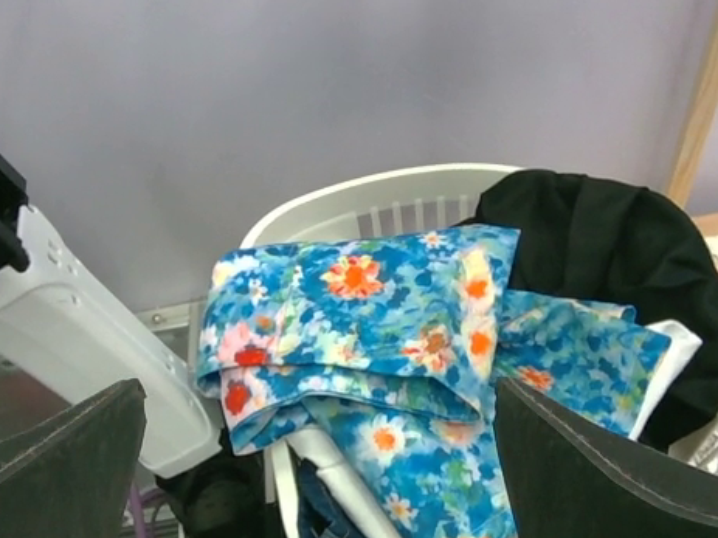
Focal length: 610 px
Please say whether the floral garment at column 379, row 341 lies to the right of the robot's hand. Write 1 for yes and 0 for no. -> 1
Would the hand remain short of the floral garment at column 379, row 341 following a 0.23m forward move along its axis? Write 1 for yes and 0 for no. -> 0
